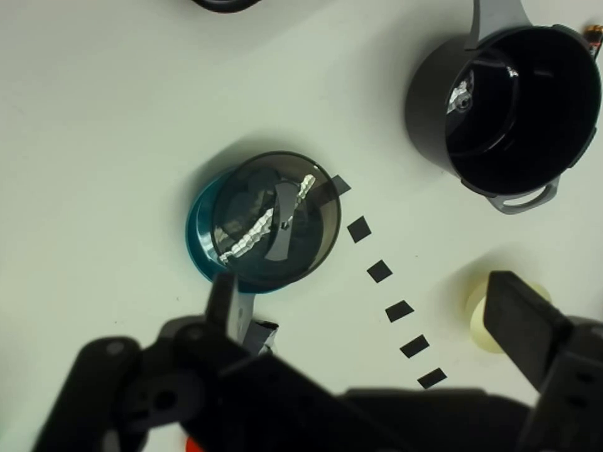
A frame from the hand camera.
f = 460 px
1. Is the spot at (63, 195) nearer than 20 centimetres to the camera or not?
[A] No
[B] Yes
A
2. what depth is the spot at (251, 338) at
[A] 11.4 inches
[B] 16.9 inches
B
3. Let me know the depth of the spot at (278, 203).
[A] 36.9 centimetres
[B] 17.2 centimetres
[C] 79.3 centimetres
A
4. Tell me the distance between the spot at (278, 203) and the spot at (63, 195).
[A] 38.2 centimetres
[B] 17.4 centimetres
B
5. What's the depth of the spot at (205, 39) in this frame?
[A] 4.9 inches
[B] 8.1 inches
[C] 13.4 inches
C
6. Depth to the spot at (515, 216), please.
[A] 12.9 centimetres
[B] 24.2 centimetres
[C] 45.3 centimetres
C
